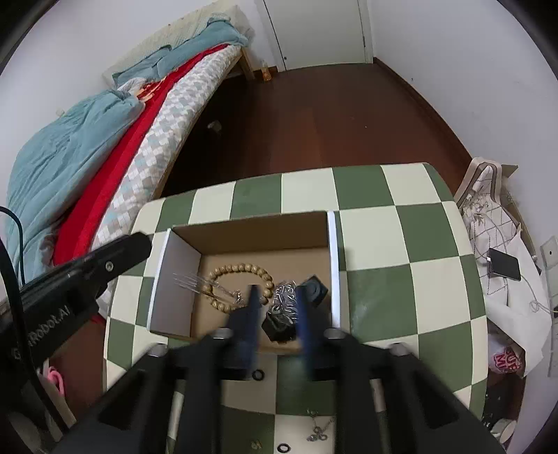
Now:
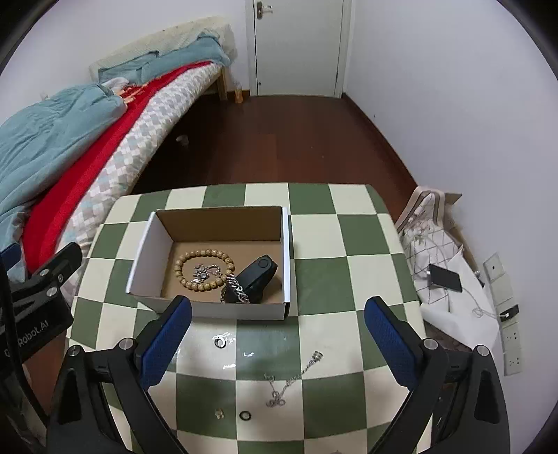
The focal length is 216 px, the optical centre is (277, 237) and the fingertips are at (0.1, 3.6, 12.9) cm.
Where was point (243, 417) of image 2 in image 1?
[281, 450]
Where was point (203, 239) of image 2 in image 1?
[235, 250]
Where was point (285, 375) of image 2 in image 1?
[330, 410]
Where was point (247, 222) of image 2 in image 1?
[286, 231]
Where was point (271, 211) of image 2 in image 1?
[313, 217]
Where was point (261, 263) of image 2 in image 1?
[308, 289]
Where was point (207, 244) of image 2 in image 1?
[240, 257]
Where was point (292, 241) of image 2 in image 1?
[343, 246]
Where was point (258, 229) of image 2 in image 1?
[300, 237]
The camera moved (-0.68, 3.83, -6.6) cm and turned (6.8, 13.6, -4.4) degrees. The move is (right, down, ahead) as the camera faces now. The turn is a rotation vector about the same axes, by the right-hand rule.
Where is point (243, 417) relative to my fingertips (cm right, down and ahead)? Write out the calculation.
Same point in image 1: (281, 450)
Lens distortion: too large to triangulate
Depth by eye ~ 18.0 cm
Right of the camera ~ -3.9 cm
Down from the camera ~ 20.7 cm
Offset = (right, down, depth) - fingertips = (-3.9, 20.7, 18.0) - (0.1, 3.6, 12.9) = (-4.0, 17.1, 5.1) cm
Between the fingers? no
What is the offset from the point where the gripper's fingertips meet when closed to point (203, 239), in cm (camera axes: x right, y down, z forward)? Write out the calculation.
Same point in image 1: (235, 250)
Lens distortion: small
With the camera's turn undone = (235, 250) rotated by (-6.8, -13.6, 4.4) degrees = (175, 273)
Shift in y = 273 - 239 = 34 px
Pixels from centre = 273 - 237 = 36 px
Depth = (focal length * move down - pixels from centre * move ahead) / shift = (216 * 3.83 - 36 * (-6.6)) / 34 = (827.28 - (-237.6)) / 34 = 1064.88 / 34 = 31.3 cm
Right of the camera ~ -11.1 cm
Down from the camera ~ 0.2 cm
Offset = (right, down, depth) - fingertips = (-11.1, 0.2, 31.3) - (0.1, 3.6, 12.9) = (-11.2, -3.4, 18.4) cm
Between the fingers? no
